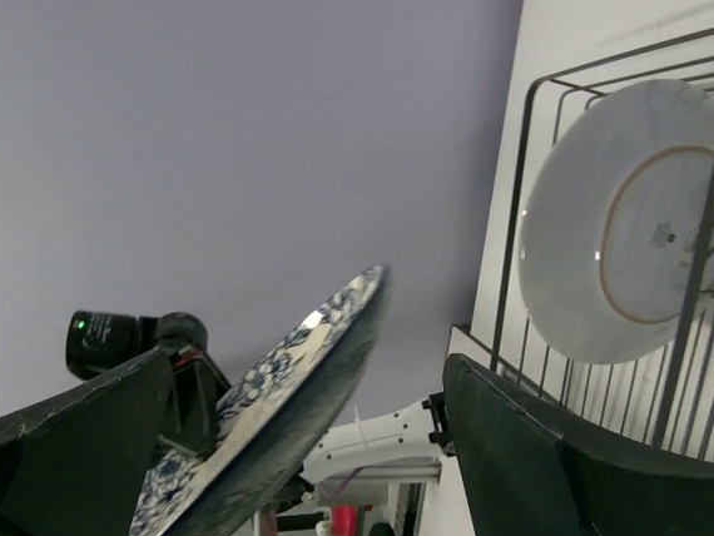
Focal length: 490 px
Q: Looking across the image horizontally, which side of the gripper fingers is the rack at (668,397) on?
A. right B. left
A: A
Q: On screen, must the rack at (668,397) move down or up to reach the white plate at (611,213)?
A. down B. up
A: B
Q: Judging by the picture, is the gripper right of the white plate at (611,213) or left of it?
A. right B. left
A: B
